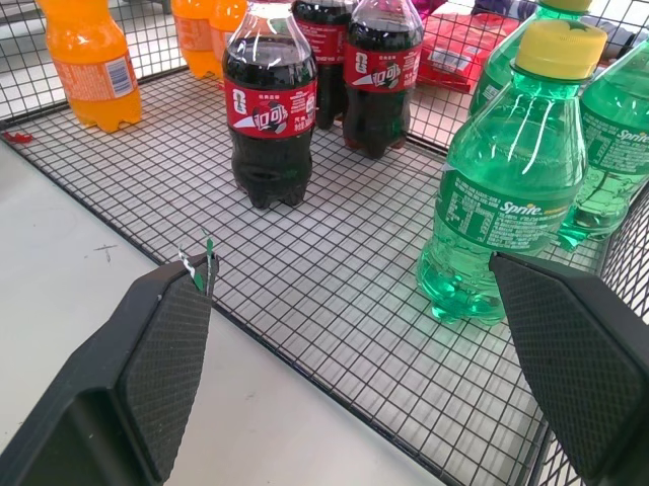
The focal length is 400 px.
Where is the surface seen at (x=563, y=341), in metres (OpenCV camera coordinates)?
(0.045, 0.018, 0.073)

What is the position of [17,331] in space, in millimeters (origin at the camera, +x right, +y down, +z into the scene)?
(-172, 51, 225)

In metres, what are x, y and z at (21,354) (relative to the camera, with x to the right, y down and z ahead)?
(-0.162, 0.061, 0.215)

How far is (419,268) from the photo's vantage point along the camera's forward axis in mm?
257

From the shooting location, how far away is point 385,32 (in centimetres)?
30.1

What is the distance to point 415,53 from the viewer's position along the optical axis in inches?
12.45

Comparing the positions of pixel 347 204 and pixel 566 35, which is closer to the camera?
pixel 566 35

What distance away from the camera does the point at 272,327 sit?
237 millimetres

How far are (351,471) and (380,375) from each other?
0.174 feet

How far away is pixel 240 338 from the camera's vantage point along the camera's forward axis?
0.231 metres

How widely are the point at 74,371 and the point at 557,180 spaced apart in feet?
0.616

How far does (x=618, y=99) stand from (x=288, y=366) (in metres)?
0.247

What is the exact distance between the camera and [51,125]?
1.300 ft

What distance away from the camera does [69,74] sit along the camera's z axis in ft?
1.088

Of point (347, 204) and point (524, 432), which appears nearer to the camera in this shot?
point (524, 432)

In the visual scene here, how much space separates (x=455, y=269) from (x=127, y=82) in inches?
12.96

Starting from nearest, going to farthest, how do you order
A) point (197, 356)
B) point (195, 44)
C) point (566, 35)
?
1. point (197, 356)
2. point (566, 35)
3. point (195, 44)

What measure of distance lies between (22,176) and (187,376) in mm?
347

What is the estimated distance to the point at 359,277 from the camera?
0.272m

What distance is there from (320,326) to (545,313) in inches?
6.76

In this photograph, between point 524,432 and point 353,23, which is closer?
point 524,432

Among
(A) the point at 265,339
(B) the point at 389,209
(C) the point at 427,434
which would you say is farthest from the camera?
(B) the point at 389,209

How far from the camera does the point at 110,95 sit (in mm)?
355
